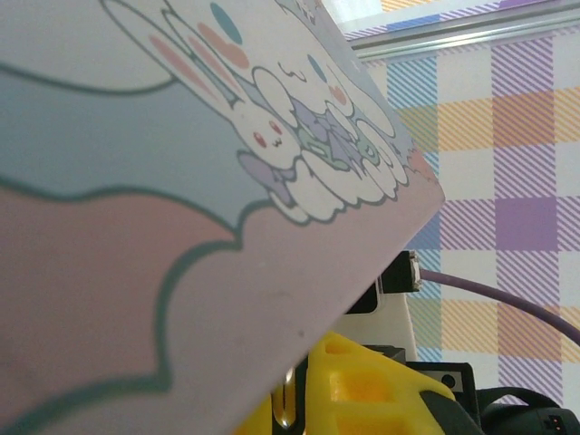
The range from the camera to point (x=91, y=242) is 4.0 cm.
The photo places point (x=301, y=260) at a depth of 6.0 cm.
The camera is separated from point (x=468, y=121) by 63.9 cm.
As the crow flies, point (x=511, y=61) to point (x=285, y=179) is 73.2 cm.
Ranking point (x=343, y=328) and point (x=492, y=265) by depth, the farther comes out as point (x=492, y=265).
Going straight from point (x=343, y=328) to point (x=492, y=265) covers 52.6 cm.
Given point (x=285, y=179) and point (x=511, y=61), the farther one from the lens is point (x=511, y=61).
